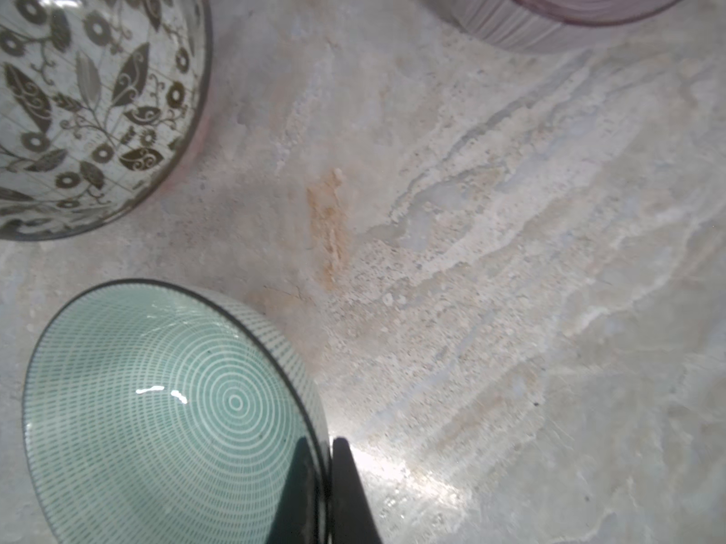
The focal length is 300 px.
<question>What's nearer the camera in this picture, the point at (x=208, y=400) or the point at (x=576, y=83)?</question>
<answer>The closer one is the point at (x=208, y=400).</answer>
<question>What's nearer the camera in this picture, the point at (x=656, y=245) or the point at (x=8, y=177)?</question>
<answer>The closer one is the point at (x=8, y=177).</answer>
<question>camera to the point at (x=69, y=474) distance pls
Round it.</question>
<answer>Approximately 0.09 meters.</answer>
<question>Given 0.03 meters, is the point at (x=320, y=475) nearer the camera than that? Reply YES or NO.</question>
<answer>NO</answer>
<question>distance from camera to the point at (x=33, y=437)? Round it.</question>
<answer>About 0.09 meters.</answer>
